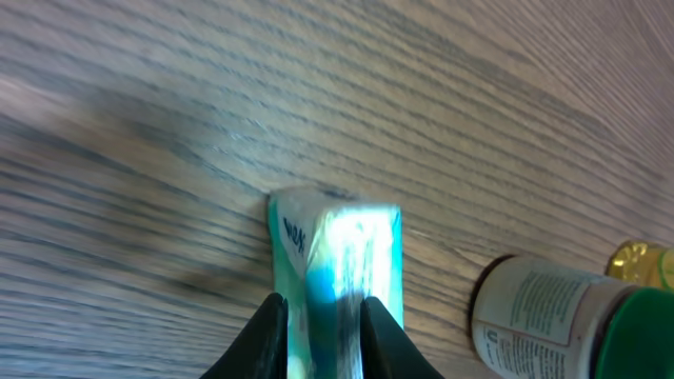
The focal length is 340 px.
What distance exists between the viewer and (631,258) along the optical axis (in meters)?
0.248

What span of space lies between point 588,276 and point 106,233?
19.9 centimetres

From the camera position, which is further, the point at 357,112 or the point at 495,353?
the point at 495,353

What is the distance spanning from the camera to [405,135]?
160 mm

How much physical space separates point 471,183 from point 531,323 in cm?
7.2

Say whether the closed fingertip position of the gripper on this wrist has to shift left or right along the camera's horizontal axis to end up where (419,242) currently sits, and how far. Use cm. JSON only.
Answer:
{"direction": "right", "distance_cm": 4.2}

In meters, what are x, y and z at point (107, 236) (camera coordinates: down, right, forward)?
(0.016, -0.073, 0.109)

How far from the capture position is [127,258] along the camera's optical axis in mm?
112

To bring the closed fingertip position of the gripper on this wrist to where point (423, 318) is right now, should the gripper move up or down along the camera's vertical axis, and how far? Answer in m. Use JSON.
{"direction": "down", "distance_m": 0.031}

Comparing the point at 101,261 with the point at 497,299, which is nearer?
the point at 101,261

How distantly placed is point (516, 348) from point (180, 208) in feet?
0.522

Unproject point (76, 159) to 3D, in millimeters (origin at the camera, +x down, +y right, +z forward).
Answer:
(-9, -80, 104)

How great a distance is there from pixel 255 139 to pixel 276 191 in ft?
0.070

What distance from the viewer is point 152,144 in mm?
114

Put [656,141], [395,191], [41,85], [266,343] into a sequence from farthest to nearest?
[656,141] → [395,191] → [41,85] → [266,343]

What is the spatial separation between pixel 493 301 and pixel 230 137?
0.494 ft

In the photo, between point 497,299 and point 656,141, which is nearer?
point 497,299

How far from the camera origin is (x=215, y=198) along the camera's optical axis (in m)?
0.123

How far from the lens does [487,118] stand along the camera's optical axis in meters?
0.184

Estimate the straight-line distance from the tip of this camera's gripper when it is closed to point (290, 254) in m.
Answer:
0.023

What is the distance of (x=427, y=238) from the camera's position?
0.170 meters

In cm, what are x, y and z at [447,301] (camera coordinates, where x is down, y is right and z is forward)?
(5.9, 5.9, 17.8)

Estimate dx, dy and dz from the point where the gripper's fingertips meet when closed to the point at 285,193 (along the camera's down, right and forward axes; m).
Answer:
(-0.033, -0.017, 0.031)

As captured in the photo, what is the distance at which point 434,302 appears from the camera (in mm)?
174

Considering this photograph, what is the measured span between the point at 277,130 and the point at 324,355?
0.082m

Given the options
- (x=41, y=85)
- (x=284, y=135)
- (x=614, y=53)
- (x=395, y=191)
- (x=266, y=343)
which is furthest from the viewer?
(x=614, y=53)

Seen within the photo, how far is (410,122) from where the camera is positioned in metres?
0.161
